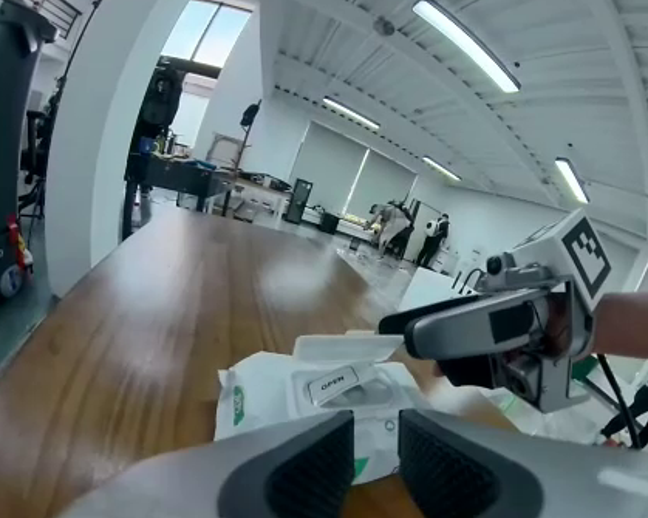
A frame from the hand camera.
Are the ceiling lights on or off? They are on.
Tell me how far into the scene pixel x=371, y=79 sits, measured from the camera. 3.26 m
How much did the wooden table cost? The photo can't show what the wooden table cost.
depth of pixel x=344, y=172 5.71 m
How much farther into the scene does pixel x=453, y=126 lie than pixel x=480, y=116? 0.99 m
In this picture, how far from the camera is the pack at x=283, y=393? 0.16 m
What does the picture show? A wide-angle view past gripper fingers shows a white pack of what look like wipes on a wooden table, with another handheld gripper at the right and people in the background of a large white room.
